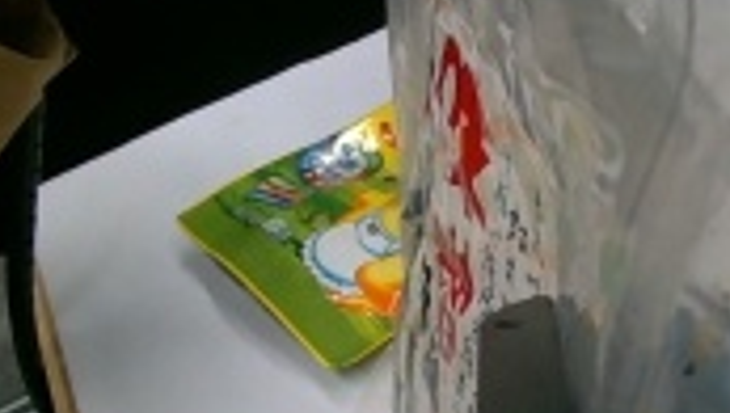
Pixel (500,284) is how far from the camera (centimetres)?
13.0

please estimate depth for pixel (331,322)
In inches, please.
15.2

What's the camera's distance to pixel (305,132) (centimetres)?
52.7

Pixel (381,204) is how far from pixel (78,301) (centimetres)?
16.3

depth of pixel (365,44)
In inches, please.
23.0

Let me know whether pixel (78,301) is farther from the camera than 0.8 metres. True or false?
False

